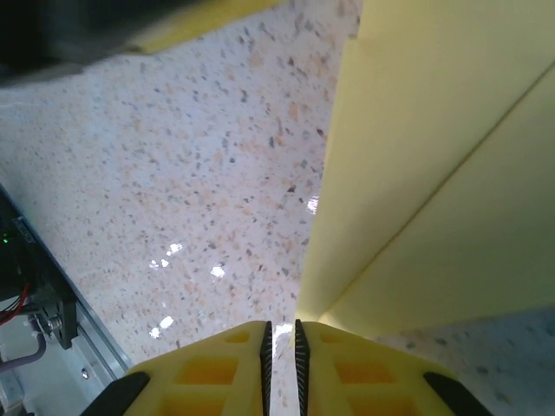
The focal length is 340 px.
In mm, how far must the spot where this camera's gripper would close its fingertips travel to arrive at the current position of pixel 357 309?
22

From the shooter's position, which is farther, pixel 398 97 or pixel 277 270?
pixel 277 270

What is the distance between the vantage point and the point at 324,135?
0.090 meters

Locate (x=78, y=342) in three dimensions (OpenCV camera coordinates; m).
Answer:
(-0.176, 0.115, 0.295)

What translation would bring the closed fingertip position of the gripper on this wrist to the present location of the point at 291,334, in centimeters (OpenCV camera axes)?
(0.3, 0.8, 2.4)

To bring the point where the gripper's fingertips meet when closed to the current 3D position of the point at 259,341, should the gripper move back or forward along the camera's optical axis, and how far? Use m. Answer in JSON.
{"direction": "back", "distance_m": 0.018}

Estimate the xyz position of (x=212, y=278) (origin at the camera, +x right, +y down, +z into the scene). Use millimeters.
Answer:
(-28, 28, 140)

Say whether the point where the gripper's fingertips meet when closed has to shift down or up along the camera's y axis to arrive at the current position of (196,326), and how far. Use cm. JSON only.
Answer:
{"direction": "down", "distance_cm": 1.9}

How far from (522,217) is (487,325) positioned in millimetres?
26

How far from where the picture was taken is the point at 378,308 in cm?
9.1

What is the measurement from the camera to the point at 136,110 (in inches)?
5.81

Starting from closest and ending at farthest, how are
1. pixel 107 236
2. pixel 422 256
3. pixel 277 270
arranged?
pixel 422 256 → pixel 277 270 → pixel 107 236

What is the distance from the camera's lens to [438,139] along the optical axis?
2.80 inches

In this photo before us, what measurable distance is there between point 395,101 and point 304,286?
6.1cm

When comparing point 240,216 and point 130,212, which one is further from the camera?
point 130,212

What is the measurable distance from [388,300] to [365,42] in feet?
0.208

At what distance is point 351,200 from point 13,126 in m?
0.309

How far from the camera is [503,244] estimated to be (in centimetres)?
6.8

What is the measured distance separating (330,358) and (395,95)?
5.8cm

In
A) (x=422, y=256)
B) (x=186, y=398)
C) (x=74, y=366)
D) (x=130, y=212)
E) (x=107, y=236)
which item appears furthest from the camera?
(x=74, y=366)

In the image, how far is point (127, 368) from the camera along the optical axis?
0.235 metres

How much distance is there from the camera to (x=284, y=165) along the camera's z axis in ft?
0.333

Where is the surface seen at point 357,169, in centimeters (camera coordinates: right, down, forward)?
(2.0, -1.1, 8.5)

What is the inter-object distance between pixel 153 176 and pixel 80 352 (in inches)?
9.21

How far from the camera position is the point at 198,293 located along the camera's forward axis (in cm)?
15.0

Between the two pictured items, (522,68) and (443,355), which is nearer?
(522,68)

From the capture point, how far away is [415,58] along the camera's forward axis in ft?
0.231
